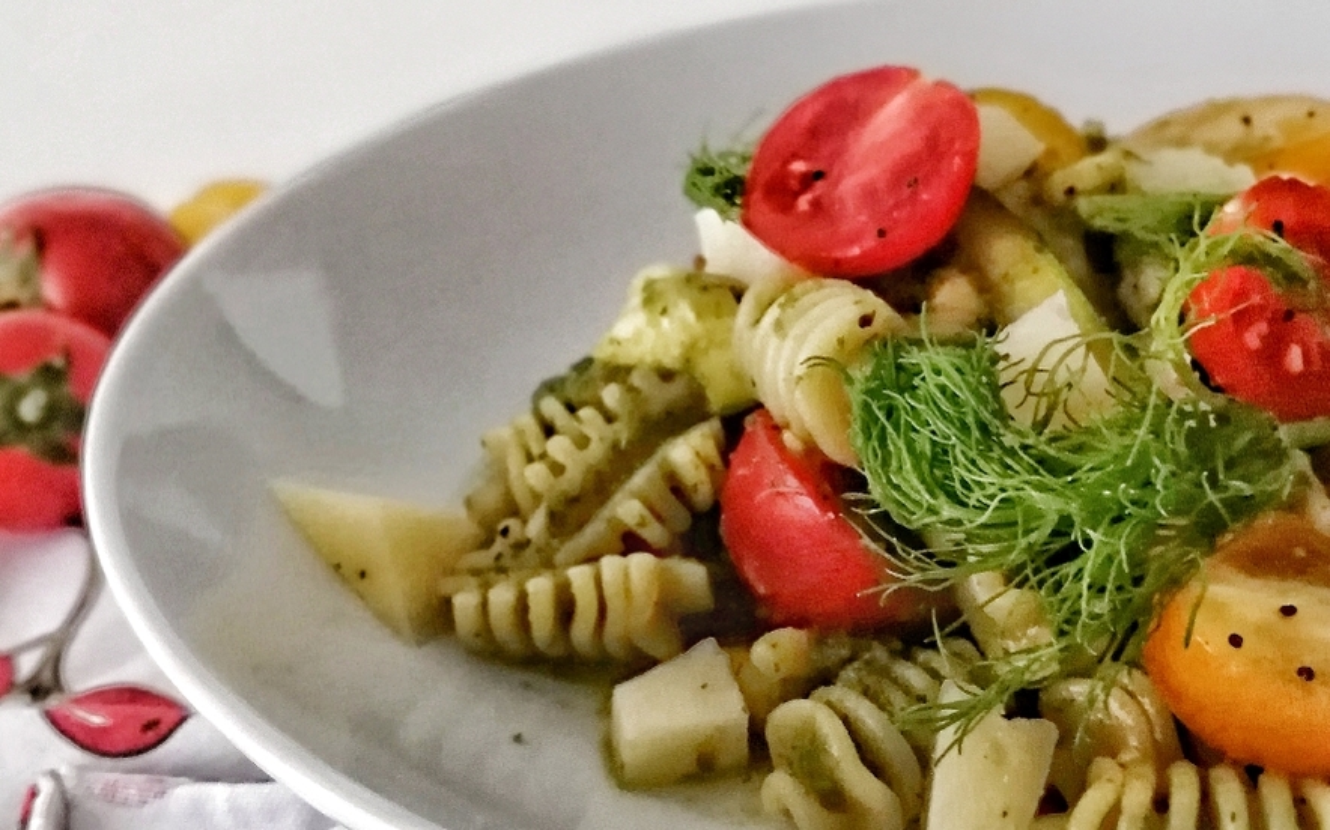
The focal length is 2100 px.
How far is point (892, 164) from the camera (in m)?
0.242
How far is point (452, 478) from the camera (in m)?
0.270
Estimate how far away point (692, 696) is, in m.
0.219
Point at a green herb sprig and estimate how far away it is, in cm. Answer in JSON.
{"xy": [1053, 496], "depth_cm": 20.9}
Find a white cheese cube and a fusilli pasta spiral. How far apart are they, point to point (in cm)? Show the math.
White cheese cube: pixel (679, 719), depth ≈ 21.7 cm
Fusilli pasta spiral: pixel (581, 609), depth ≈ 22.9 cm
Difference across the image ≈ 1.5 cm
Depth difference = 22.9 - 21.7 = 1.2 cm
Distance = √(difference across the image² + depth difference²) = √(1.5² + 1.2²) = 1.9 cm
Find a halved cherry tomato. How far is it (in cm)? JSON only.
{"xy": [864, 172], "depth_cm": 24.3}
